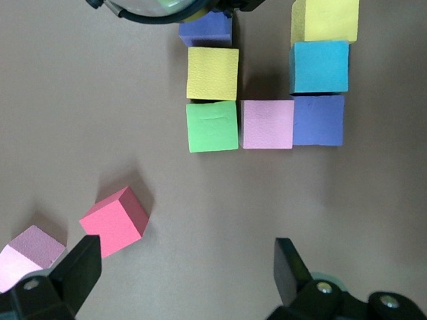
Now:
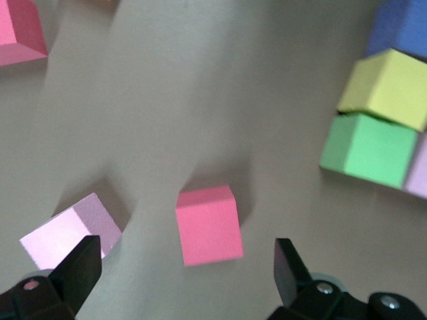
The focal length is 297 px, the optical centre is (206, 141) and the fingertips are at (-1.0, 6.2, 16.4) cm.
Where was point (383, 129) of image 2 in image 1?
[207, 109]
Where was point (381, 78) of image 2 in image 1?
[188, 72]
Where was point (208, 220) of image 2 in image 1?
[106, 220]
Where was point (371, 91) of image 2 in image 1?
[187, 83]
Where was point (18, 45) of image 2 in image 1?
out of view
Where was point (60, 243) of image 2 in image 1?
[10, 271]
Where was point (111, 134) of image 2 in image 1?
[29, 178]
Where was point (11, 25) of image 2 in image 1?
out of view
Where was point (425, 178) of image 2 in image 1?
[251, 135]
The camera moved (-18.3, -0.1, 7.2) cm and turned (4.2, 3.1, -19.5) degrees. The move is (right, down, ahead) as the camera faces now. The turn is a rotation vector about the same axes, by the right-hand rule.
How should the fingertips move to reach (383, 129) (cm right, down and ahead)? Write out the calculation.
Same point in image 1: (207, 109)
Lens distortion: small
Corrected for the turn = (207, 109) rotated by (-4.2, -3.1, 19.5) degrees = (198, 130)
Shift in x = 198 - 383 = -185 px
Pixels from centre = 198 - 206 = -8 px
Depth = (focal length * move right - pixels from centre * move ahead) / shift = (297 * (-18.3) - (-8) * 7.2) / (-185) = (-5435.1 - (-57.6)) / (-185) = -5377.5 / (-185) = 29.1 cm
Right of the camera ≈ 17.5 cm
Down from the camera ≈ -1.2 cm
From the fingertips = (right, down, depth) - fingertips = (17.5, -1.2, 29.1) - (-1.0, 6.2, 16.4) = (18.5, -7.4, 12.7) cm
Would the fingertips close on that exact spot? no
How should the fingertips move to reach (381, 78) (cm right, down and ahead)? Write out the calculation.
Same point in image 1: (188, 72)
Lens distortion: small
Corrected for the turn = (188, 72) rotated by (-4.2, -3.1, 19.5) degrees = (193, 89)
Shift in x = 193 - 381 = -188 px
Pixels from centre = 193 - 206 = -13 px
Depth = (focal length * move right - pixels from centre * move ahead) / shift = (297 * (-18.3) - (-13) * 7.2) / (-188) = (-5435.1 - (-93.6)) / (-188) = -5341.5 / (-188) = 28.4 cm
Right of the camera ≈ 16.9 cm
Down from the camera ≈ -6.1 cm
From the fingertips = (right, down, depth) - fingertips = (16.9, -6.1, 28.4) - (-1.0, 6.2, 16.4) = (17.9, -12.3, 12.0) cm
Would the fingertips close on that exact spot? no
